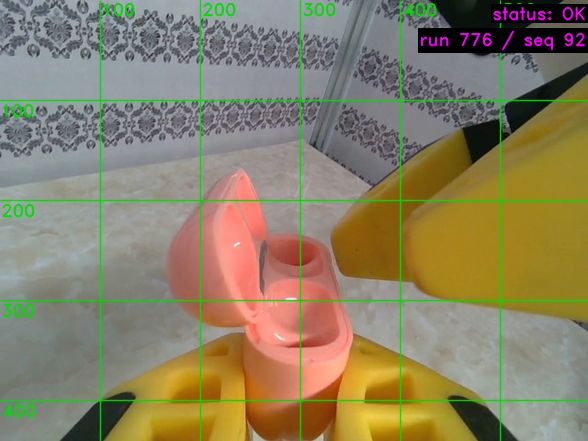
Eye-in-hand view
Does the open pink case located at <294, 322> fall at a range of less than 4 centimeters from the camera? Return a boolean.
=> False
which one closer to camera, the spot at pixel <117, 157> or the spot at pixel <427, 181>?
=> The spot at pixel <427, 181>
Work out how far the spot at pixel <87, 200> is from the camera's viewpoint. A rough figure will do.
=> Around 51 centimeters
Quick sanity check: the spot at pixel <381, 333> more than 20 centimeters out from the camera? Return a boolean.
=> True
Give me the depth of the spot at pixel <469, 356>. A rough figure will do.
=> Around 46 centimeters
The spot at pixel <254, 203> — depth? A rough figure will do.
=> Around 10 centimeters
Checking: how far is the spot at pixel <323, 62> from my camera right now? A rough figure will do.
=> Around 80 centimeters
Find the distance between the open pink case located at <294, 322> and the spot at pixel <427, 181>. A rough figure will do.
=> Around 7 centimeters
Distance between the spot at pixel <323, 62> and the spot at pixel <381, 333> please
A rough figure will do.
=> Around 61 centimeters
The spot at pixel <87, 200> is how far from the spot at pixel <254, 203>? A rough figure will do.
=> Around 49 centimeters
